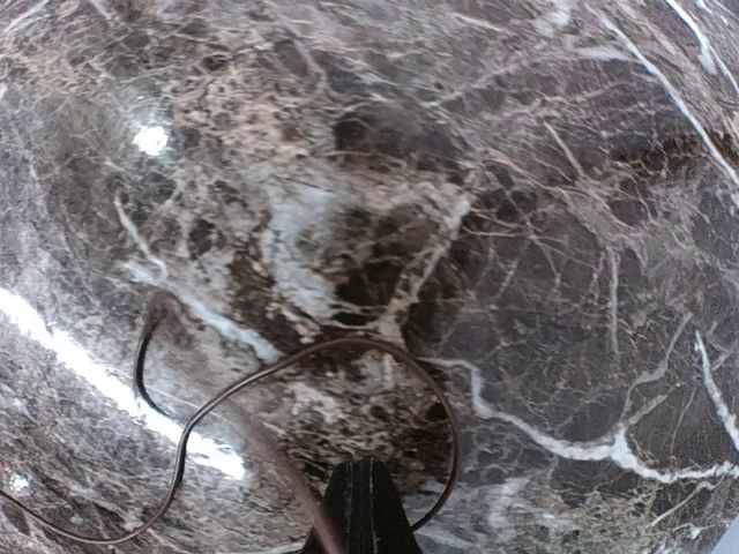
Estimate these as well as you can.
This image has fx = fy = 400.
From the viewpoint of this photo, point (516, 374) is 9.6cm away.
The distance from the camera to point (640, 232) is 9.5cm.
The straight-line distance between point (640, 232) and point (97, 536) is 19.9cm.
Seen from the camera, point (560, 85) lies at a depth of 9.2cm.
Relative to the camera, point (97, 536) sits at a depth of 9.4cm.
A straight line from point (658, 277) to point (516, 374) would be 5.6cm long.
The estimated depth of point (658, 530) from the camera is 10.3cm.
